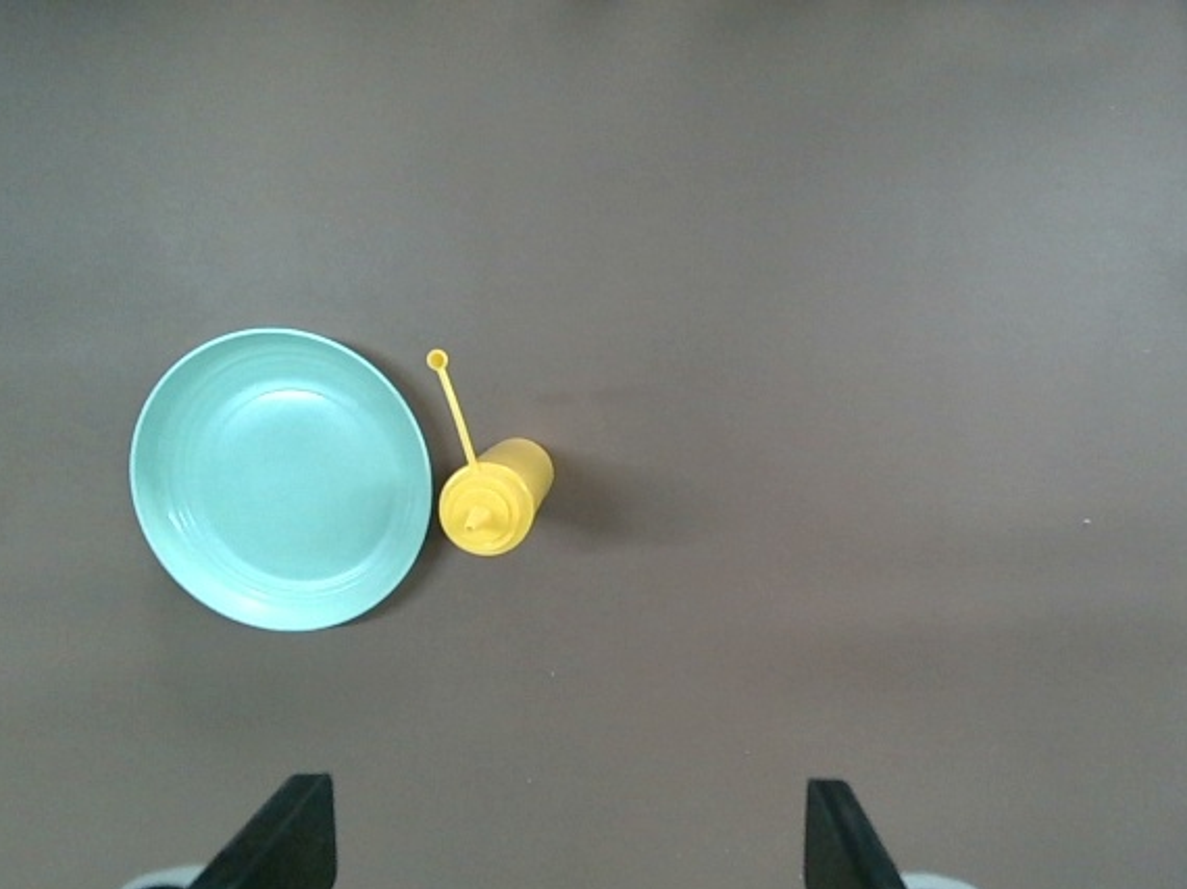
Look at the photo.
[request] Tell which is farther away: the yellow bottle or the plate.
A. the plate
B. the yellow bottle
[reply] A
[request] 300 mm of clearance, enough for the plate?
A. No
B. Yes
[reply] B
